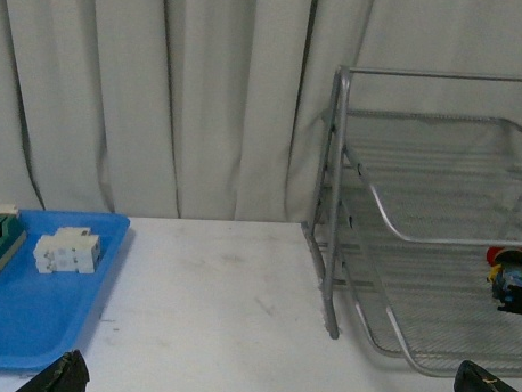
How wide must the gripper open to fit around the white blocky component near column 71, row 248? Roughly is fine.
8 centimeters
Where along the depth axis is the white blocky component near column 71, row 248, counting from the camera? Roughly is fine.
59 centimeters
